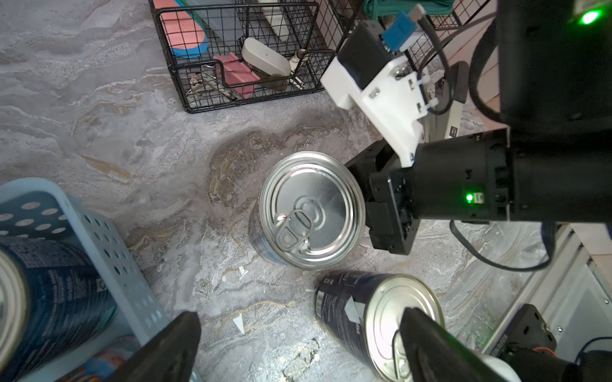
[request] What's the distance from my viewpoint to the point at x=395, y=202 in inches?
[reply] 5.4 inches
[request] Report the depth value at the point at x=160, y=246. Report lengths in inches.
[reply] 8.6 inches
[request] Which one is closer up, the point at x=543, y=332 or the point at x=275, y=246?
[reply] the point at x=275, y=246
[request] What distance separates the point at x=54, y=123 from the camera in inches?
[reply] 8.6 inches
[request] Depth to the point at x=163, y=146, please. Report lengths in inches.
[reply] 9.6 inches
[request] how far is it the point at x=163, y=146 to the point at x=54, y=123
Report lengths in inches.
[reply] 4.0 inches
